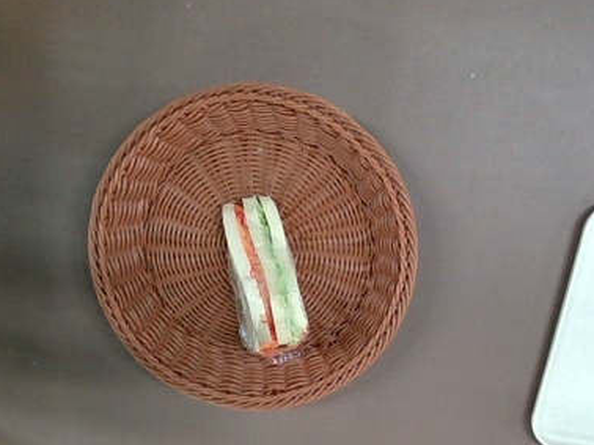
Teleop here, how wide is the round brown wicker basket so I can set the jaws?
11.4 in
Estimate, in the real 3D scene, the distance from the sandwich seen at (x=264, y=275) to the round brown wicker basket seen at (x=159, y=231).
5.3 in
